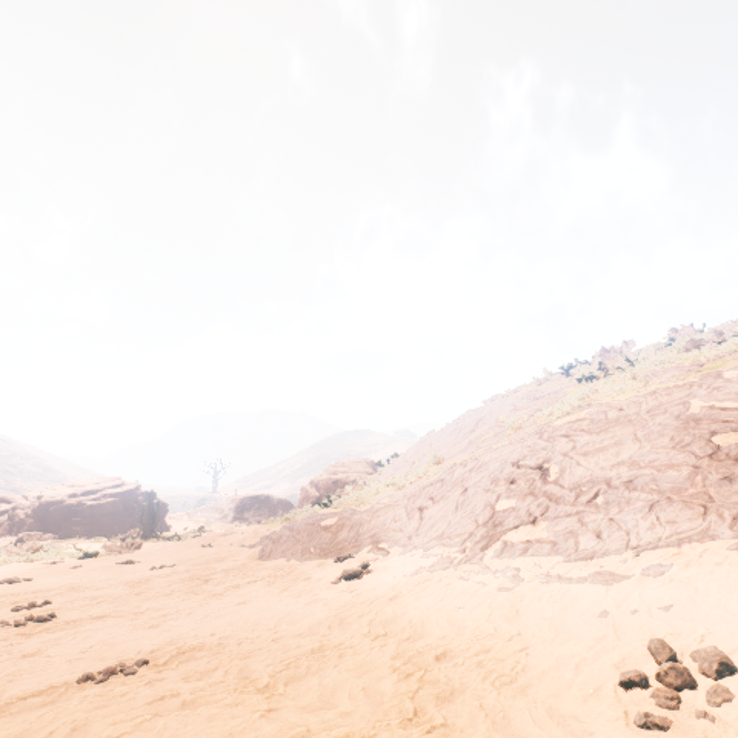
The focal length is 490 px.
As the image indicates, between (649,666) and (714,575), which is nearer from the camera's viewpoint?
(649,666)

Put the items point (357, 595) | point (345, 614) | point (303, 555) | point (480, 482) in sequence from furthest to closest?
1. point (303, 555)
2. point (480, 482)
3. point (357, 595)
4. point (345, 614)

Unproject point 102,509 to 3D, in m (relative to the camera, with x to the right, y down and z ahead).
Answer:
(-21.52, 11.65, 40.18)

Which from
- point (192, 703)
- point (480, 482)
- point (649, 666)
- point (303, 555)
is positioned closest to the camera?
point (649, 666)

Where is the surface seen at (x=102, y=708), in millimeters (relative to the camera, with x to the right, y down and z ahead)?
(-1999, 2571, 3646)

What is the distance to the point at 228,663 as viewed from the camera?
179 inches

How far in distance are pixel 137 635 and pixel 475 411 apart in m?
13.2

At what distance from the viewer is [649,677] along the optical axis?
9.75 ft

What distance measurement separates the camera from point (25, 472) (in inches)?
3191

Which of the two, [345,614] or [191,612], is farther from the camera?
[191,612]

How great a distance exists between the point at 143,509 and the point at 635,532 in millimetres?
31231

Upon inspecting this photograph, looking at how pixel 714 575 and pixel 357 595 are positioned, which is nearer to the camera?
pixel 714 575

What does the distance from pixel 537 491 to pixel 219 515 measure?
4929cm

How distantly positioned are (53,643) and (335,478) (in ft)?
74.7

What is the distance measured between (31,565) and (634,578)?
18097 millimetres

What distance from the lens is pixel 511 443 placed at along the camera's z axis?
31.8ft

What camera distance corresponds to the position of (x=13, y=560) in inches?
704

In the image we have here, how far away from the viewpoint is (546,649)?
365 centimetres

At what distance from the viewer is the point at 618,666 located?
319 centimetres

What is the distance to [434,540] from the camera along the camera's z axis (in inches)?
312

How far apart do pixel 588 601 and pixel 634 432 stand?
3772 mm

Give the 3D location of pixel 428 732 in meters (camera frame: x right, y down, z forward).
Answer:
(0.36, 2.20, 2.83)

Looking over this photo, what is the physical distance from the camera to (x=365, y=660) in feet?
13.7
